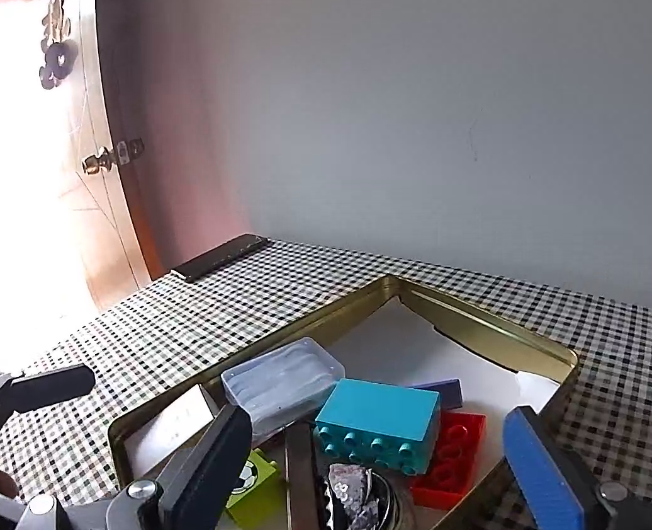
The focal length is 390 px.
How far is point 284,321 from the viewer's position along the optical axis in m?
0.407

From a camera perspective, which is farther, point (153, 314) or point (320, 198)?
point (320, 198)

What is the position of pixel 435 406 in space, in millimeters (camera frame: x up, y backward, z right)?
(-76, -192, 58)

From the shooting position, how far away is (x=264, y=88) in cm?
57.8

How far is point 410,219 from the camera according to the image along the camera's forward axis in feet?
1.640

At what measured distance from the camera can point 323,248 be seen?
0.578 m

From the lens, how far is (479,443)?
0.192 metres

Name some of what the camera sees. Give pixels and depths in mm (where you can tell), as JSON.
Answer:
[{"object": "clear plastic box", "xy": [284, 383]}, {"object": "dark flat remote-like bar", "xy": [221, 257], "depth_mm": 602}, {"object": "red brick", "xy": [450, 459], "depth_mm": 186}, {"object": "brown bar", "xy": [303, 490], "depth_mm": 185}, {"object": "green football brick", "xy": [252, 487], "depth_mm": 184}, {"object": "gold metal tray", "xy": [466, 509], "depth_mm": 149}]

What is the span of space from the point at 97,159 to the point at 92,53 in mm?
277

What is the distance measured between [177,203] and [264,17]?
0.526 metres

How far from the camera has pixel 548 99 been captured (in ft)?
1.058

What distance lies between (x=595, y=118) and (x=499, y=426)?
309mm

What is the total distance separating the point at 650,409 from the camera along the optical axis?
199mm

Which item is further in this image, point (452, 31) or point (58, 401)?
point (452, 31)

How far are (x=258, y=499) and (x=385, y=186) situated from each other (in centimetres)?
41.4

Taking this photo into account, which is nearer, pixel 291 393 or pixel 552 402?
pixel 552 402

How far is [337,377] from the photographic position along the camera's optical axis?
9.89 inches

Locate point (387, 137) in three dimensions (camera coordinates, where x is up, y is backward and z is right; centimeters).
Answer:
(16.5, -47.2, 7.5)
